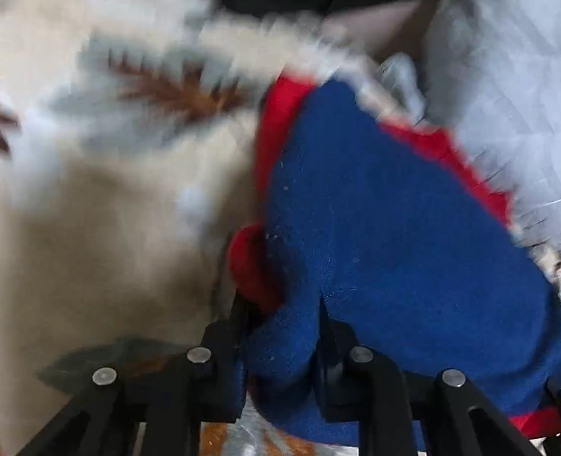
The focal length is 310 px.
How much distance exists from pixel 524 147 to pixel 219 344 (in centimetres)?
37.8

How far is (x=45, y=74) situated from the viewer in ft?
0.48

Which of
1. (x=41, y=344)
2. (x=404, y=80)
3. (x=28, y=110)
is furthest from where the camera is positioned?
(x=404, y=80)

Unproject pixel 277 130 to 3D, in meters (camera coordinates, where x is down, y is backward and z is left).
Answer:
(-0.061, -0.187, 0.001)

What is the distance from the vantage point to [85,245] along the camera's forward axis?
0.419 feet

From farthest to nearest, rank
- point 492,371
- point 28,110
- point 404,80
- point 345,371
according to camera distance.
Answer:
1. point 404,80
2. point 492,371
3. point 28,110
4. point 345,371

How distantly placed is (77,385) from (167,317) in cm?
5.6

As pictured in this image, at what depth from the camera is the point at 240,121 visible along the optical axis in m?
0.20

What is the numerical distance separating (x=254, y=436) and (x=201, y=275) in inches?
3.38

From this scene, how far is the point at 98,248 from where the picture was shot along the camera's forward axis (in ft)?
0.43

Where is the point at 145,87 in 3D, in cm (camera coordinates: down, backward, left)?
(-9.5, -18.0, 9.2)

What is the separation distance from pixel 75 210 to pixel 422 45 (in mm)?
437

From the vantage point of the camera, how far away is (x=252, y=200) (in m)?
0.18

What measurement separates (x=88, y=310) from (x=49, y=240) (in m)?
0.04

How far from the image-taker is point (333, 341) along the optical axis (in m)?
0.09

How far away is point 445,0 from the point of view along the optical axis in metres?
0.27

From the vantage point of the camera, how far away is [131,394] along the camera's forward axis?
0.06 m

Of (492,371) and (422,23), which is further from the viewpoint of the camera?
(422,23)

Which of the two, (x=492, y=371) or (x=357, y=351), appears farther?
(x=492, y=371)

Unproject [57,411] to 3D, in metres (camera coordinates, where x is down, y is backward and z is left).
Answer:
(0.083, -0.091, 0.098)

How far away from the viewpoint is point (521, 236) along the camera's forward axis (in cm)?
34.3

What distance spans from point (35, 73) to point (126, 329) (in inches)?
7.19

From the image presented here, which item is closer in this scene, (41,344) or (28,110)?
(41,344)
